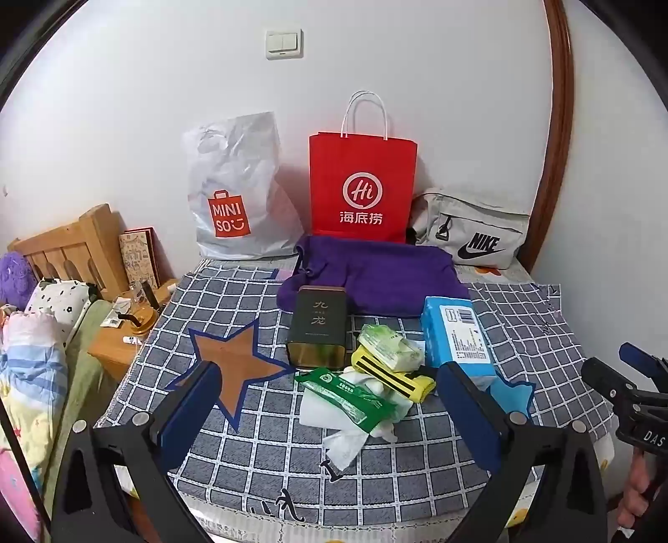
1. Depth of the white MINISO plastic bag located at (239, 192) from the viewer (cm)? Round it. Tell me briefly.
44 cm or so.
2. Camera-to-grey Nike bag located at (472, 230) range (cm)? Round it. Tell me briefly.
About 54 cm from the camera.
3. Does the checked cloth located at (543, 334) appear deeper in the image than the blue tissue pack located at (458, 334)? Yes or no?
Yes.
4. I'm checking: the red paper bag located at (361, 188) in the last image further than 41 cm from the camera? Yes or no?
Yes.
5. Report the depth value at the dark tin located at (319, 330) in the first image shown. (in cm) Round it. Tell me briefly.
About 34 cm.
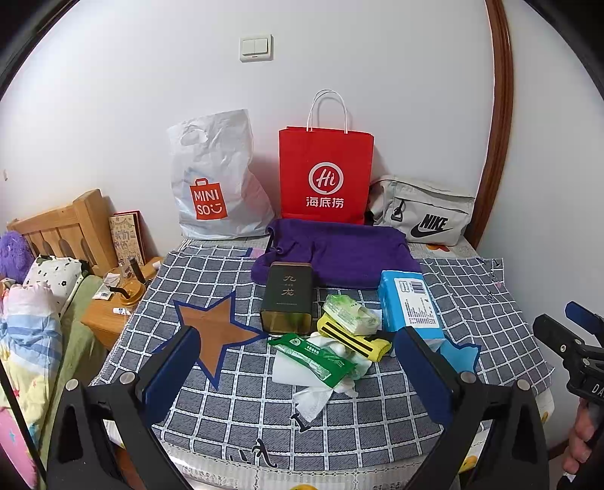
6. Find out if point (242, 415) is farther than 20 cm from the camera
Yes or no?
Yes.
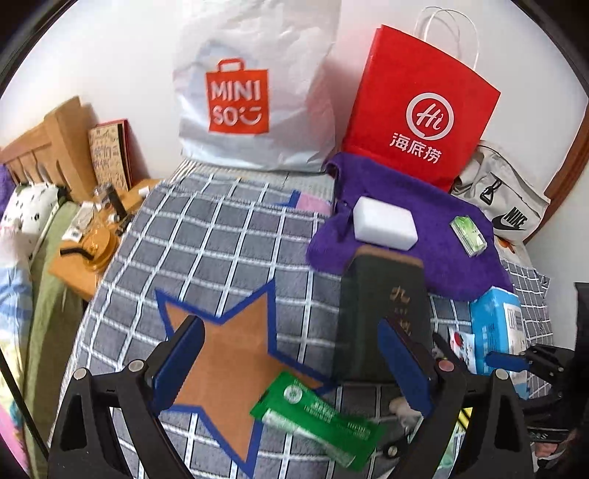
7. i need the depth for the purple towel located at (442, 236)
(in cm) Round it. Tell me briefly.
Around 32 cm.
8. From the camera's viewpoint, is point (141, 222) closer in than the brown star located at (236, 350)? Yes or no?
No.
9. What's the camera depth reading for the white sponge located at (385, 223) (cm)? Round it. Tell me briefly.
Close to 26 cm.
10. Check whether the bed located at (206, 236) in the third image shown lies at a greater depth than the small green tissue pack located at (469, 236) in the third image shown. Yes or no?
No.
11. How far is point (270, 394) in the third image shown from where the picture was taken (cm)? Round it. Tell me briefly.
17 cm.
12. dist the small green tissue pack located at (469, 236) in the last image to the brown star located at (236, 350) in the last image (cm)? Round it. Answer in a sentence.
That's roughly 40 cm.
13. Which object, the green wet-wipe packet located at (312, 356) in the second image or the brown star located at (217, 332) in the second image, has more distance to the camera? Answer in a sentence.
I think the brown star.
